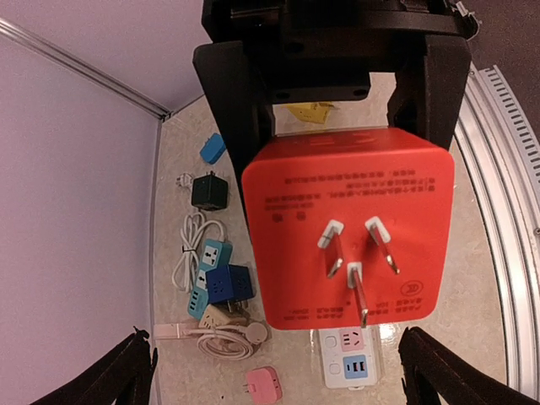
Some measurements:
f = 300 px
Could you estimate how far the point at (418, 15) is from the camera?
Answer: About 3.2 inches from the camera.
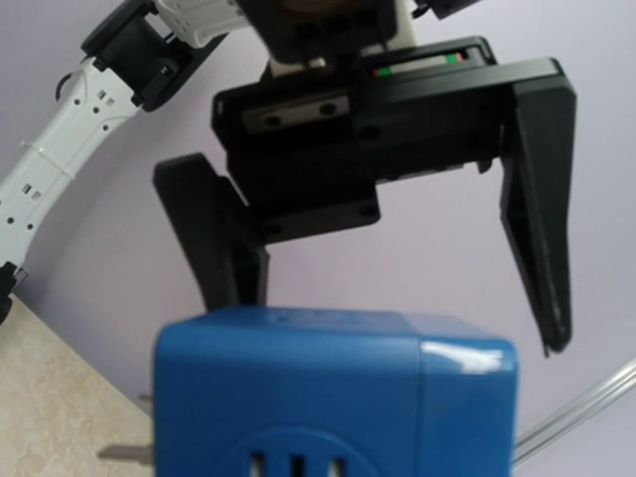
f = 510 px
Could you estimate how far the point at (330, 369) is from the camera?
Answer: About 2.9 inches from the camera.
